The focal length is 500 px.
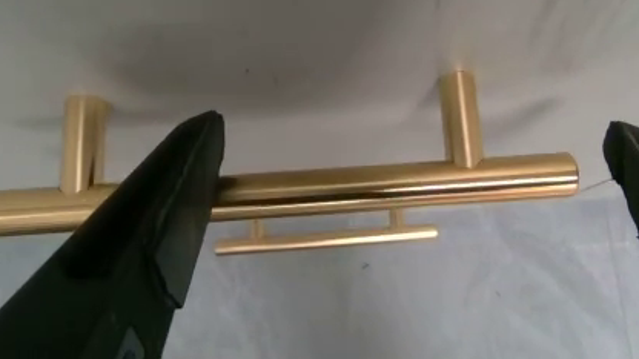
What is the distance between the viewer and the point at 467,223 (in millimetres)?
501

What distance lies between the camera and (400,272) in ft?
1.64

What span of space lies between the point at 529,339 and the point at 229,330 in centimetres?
29.1

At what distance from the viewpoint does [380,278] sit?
0.50 meters

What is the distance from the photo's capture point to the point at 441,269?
0.50 metres

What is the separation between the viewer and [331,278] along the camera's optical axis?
0.51 meters

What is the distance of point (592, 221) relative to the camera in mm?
486

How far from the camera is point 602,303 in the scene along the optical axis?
18.56 inches

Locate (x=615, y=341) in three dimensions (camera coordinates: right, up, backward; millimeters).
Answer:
(286, -158, -464)

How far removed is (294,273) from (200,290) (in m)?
0.09

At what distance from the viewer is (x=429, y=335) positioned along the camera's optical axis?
488 mm

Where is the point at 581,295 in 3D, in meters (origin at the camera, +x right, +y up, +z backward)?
(0.259, -0.115, -0.475)

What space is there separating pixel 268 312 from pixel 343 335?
0.08 meters

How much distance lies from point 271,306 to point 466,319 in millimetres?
191

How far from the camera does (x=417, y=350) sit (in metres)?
0.49

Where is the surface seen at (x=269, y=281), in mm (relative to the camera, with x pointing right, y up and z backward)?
(-47, -100, -517)

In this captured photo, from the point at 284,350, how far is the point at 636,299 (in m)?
0.35
